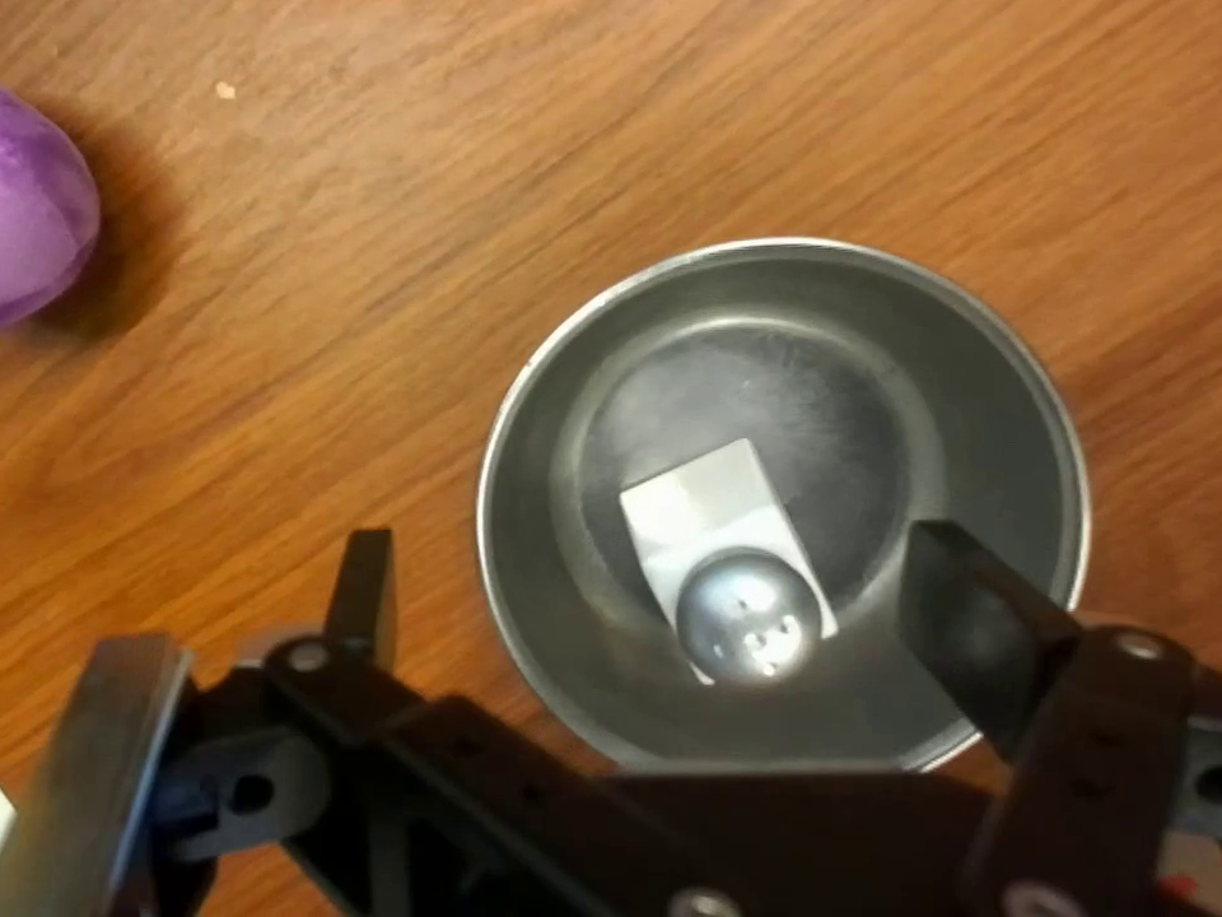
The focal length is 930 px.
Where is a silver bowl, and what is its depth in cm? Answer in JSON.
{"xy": [798, 345], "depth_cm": 22.3}
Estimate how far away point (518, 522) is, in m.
0.228
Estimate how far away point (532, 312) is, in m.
0.236
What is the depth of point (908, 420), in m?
0.220
